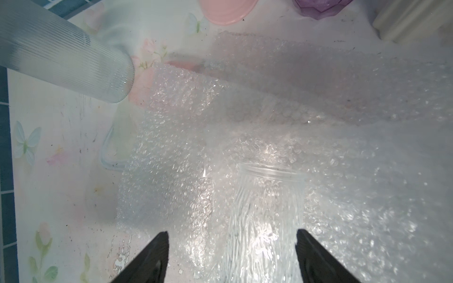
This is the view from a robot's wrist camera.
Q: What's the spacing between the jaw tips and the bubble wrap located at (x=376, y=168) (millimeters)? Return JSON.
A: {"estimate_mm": 179}
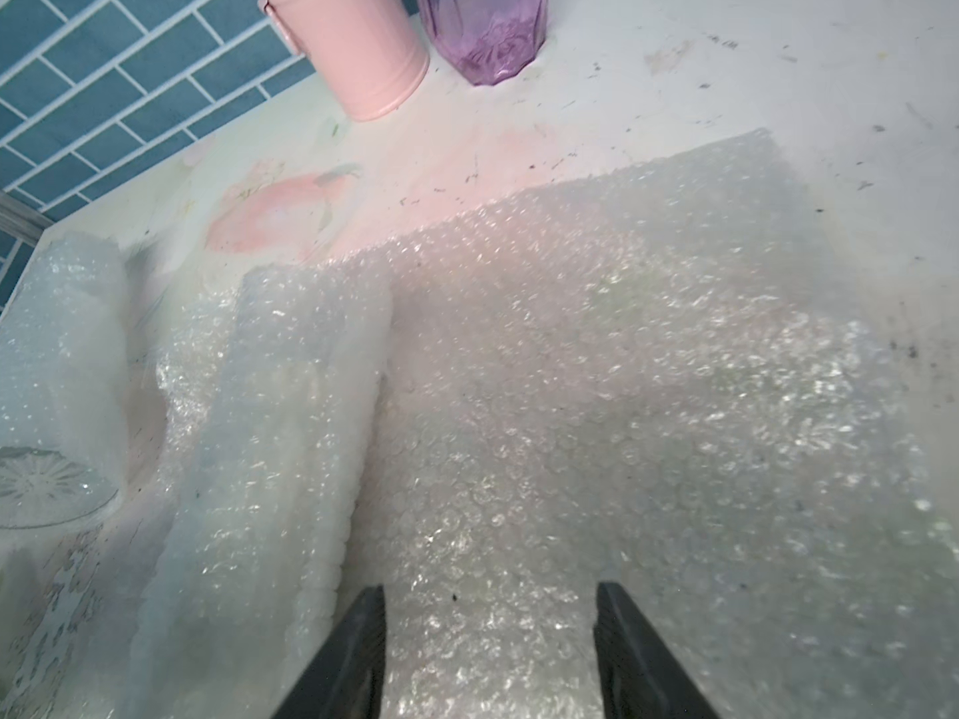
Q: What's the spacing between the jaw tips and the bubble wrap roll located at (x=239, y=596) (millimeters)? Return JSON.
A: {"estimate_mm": 127}
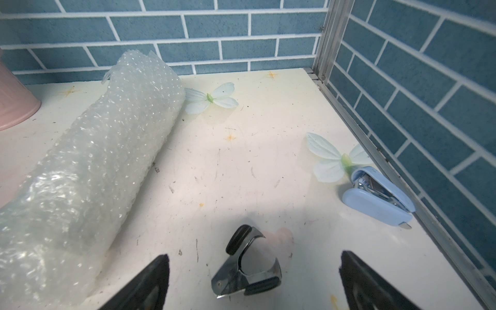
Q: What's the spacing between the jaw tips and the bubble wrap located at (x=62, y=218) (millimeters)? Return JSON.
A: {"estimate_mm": 131}
